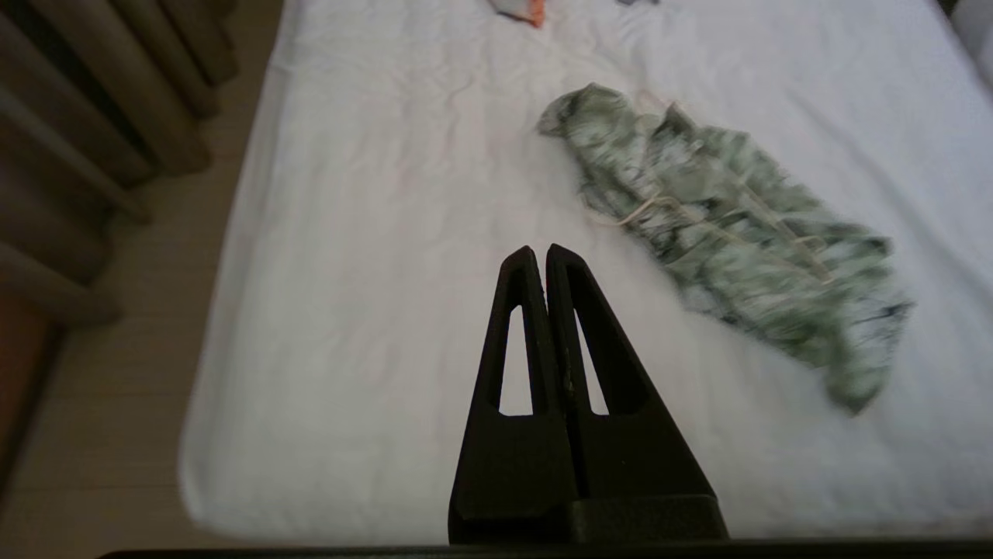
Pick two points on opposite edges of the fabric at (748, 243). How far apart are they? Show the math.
Physical size: about 50.4 cm
Edges: (555, 100), (893, 351)
Apparent size = sqrt((893 - 555)^2 + (351 - 100)^2) = 421 px
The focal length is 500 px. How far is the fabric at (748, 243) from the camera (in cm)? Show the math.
Depth = focal length * physical size / apparent size = 500 * 50.4 / 421 = 59.9 cm
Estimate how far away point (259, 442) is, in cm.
55.4
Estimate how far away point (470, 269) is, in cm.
65.0
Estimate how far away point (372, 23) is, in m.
0.843
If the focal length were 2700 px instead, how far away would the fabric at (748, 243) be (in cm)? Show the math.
Depth = focal length * physical size / apparent size = 2700 * 50.4 / 421 = 323.2 cm
